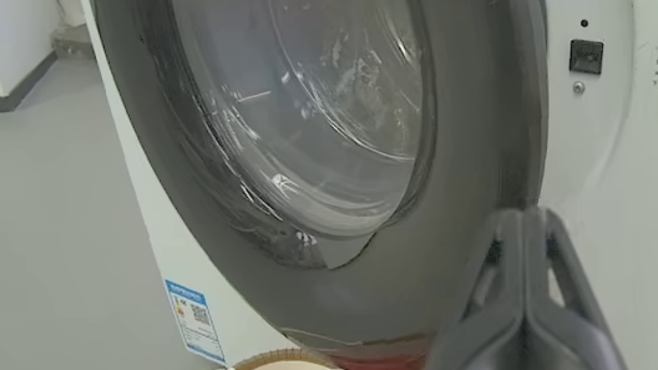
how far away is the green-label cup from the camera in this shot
Not visible
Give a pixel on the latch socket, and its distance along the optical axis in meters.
x=587, y=55, 0.383m
